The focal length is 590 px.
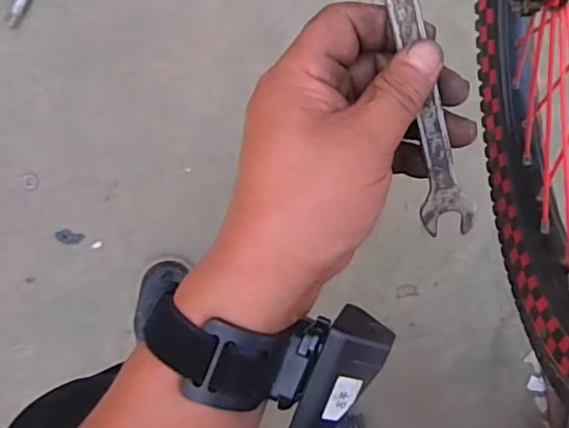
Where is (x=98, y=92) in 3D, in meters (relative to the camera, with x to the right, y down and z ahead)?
(-0.225, -0.151, 0.820)

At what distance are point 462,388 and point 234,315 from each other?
0.590m

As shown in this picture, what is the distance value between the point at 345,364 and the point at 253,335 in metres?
0.046

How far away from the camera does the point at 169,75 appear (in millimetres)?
815

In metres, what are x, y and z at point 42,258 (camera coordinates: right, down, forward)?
(-0.304, 0.063, 0.841)

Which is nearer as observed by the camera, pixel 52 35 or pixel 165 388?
pixel 165 388

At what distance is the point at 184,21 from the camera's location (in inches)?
31.72

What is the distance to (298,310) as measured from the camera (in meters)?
0.271

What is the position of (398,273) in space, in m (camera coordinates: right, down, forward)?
(0.154, 0.079, 0.752)

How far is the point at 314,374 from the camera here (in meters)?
0.264

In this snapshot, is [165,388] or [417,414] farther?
[417,414]

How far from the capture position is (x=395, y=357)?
2.499 feet

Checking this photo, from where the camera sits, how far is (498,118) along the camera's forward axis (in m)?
0.472

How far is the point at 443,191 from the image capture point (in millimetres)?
288

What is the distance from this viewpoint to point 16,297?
2.791 feet

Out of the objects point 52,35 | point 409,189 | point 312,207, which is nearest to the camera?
point 312,207

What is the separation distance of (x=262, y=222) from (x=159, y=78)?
61.2cm

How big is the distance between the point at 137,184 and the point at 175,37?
0.643 ft

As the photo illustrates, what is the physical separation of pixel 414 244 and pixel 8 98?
0.543 metres

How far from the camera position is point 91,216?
0.826 meters

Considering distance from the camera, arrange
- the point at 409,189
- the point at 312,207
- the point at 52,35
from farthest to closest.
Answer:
the point at 52,35 > the point at 409,189 > the point at 312,207

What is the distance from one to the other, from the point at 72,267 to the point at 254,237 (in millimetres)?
644
